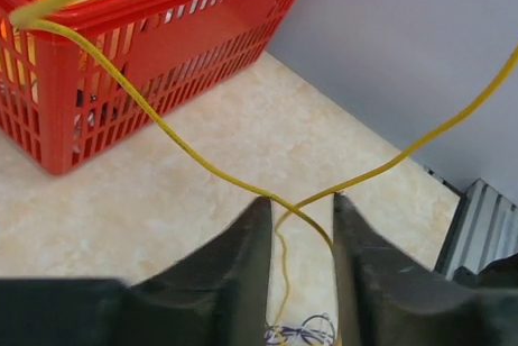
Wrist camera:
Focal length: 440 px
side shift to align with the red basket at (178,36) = left: 4.9 in
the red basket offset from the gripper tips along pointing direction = 11.3 in
